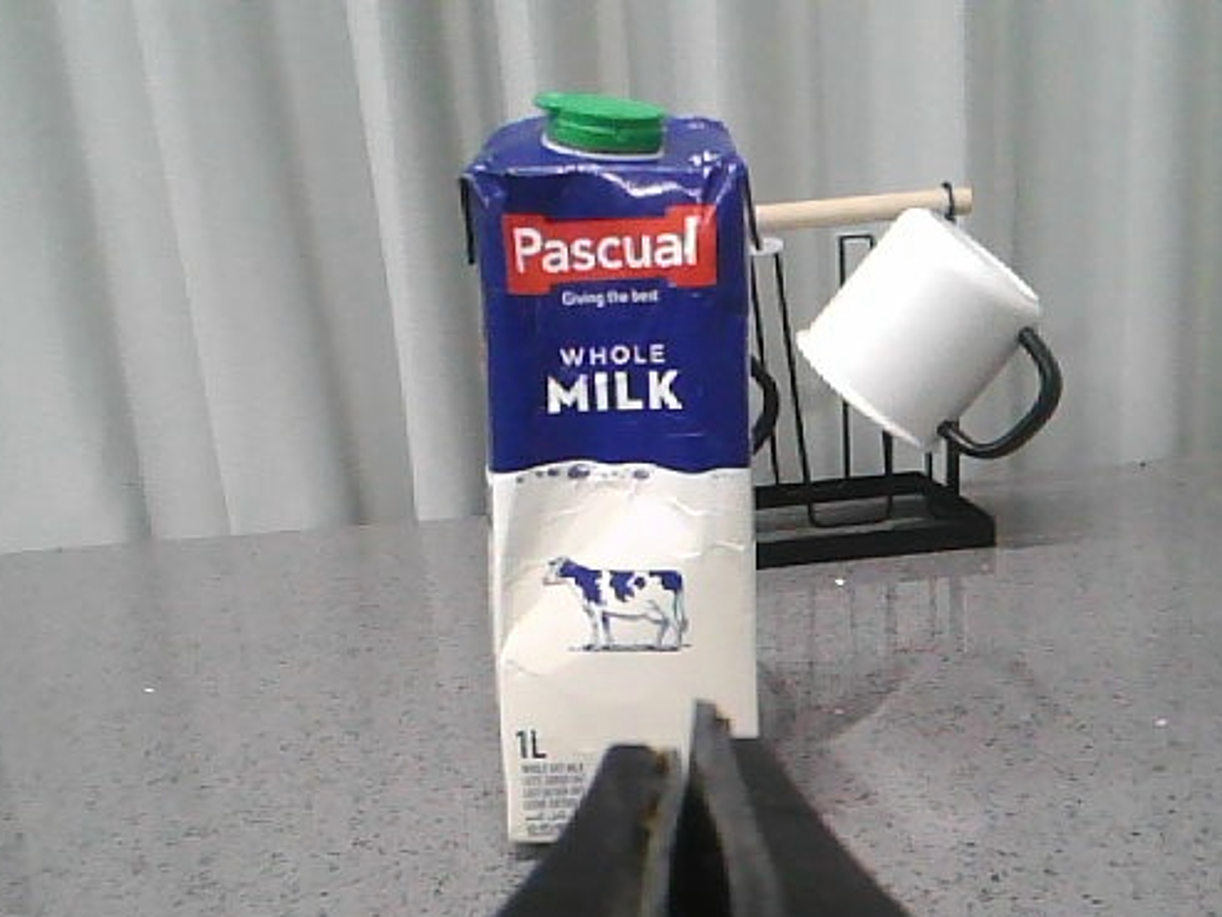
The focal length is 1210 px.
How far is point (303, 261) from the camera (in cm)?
74.1
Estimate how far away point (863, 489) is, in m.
0.726
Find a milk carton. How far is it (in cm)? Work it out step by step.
Location: (608, 204)
Opposite edges: (489, 471), (747, 464)
Span in the image = √((747 - 489)² + (471 - 464)²) = 258 px
True span ≈ 6.8 cm
Distance from the camera = focal length · true span / span in the image = 1210 · 6.8 / 258 = 31.9 cm
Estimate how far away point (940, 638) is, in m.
0.506
